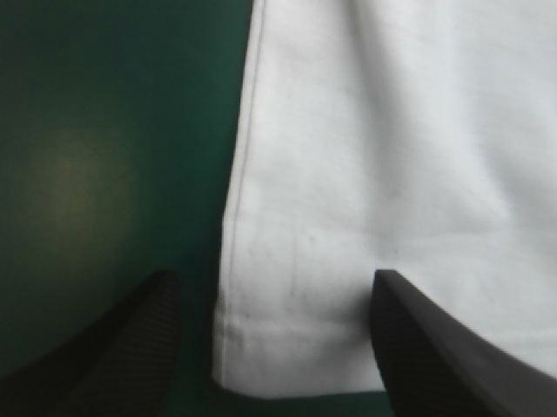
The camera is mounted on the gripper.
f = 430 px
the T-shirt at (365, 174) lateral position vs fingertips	1 inch to the right
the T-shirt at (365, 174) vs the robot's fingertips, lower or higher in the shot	higher
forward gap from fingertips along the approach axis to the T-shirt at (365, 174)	1 inch
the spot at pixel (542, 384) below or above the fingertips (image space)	below
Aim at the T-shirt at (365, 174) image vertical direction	up
